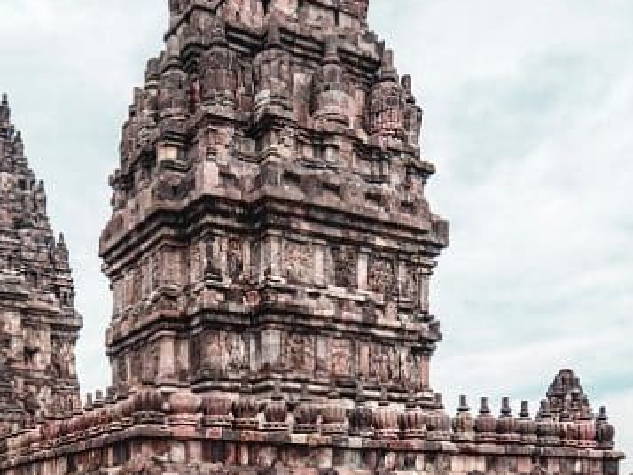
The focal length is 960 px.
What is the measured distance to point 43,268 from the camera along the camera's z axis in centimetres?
5216

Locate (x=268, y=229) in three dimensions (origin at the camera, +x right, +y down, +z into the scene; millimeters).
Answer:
(-1181, -204, 23039)

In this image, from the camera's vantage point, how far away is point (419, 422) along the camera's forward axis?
18628mm

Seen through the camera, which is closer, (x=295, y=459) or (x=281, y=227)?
(x=295, y=459)

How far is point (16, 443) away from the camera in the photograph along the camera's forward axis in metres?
22.6

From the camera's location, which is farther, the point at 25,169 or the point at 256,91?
the point at 25,169

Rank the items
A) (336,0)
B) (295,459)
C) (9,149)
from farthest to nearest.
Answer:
1. (9,149)
2. (336,0)
3. (295,459)

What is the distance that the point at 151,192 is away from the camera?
2366 cm

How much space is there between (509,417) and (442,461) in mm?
2048

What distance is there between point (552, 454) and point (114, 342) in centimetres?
1138

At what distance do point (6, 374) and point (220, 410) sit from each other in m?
32.7

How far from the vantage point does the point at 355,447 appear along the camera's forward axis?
1767cm

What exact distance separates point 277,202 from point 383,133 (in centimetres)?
430

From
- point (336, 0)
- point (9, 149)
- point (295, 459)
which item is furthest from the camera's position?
point (9, 149)

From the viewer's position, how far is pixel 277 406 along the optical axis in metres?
16.9

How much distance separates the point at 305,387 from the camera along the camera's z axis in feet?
73.6

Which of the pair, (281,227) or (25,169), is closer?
(281,227)

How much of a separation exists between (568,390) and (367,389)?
31.4m

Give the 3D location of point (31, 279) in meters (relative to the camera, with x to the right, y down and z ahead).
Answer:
(-15.58, 2.26, 51.36)

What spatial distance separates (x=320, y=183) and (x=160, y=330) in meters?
5.30

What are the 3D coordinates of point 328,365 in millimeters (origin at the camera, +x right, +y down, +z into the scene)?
(251, 3047, 23177)

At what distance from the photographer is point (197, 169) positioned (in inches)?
909

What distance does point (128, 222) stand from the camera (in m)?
24.9
